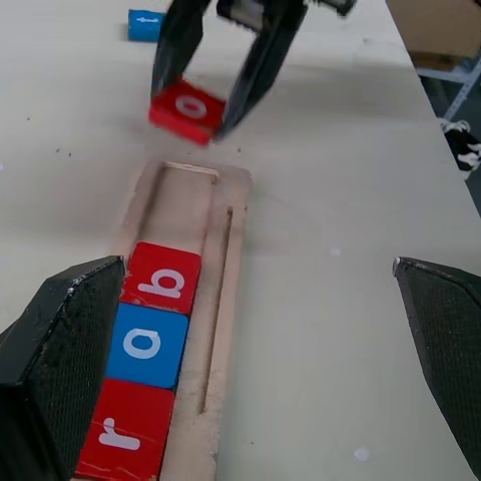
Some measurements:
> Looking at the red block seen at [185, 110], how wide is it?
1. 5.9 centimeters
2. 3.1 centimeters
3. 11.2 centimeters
2
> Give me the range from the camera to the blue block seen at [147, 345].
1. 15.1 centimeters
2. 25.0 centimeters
1
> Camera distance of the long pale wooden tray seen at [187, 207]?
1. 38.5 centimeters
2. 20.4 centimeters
2
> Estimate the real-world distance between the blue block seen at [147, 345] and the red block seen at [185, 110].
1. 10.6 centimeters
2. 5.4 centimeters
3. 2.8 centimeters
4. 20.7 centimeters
1
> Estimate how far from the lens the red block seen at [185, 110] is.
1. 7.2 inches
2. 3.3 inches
1
